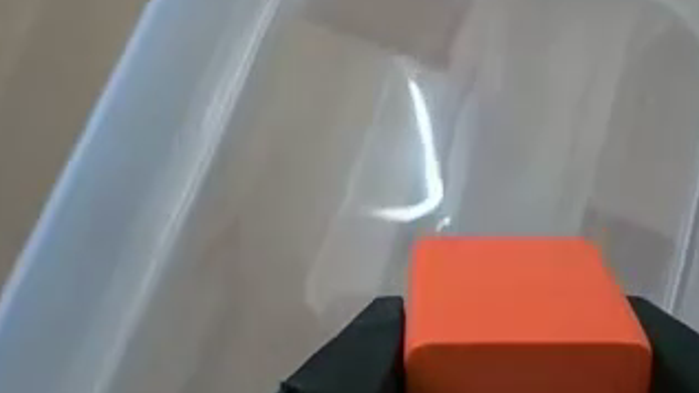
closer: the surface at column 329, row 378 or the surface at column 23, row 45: The surface at column 329, row 378.
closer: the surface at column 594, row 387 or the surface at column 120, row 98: The surface at column 594, row 387.
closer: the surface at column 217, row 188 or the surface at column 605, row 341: The surface at column 605, row 341.
